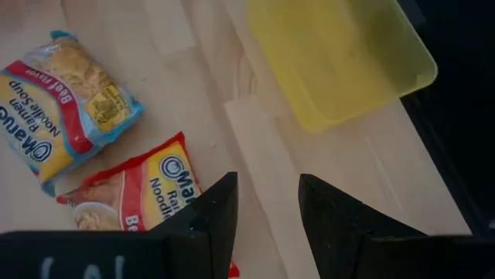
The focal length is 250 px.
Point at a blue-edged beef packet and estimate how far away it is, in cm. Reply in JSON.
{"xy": [66, 101], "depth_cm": 23.4}
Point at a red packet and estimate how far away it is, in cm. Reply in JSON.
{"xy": [143, 190], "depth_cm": 21.4}
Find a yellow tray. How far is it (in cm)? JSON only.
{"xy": [336, 57], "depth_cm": 30.0}
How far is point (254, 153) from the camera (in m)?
0.270
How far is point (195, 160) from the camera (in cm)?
26.4
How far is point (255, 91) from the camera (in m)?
0.286
